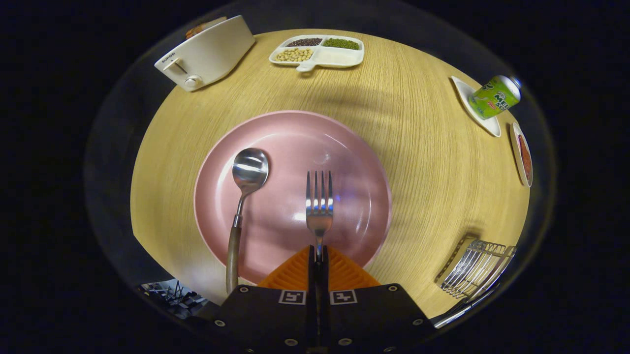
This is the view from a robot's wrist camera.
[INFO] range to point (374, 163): 14.4 centimetres.
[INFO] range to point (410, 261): 15.7 centimetres.
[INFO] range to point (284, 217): 16.6 centimetres.
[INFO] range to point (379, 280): 15.8 centimetres.
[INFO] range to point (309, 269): 9.7 centimetres.
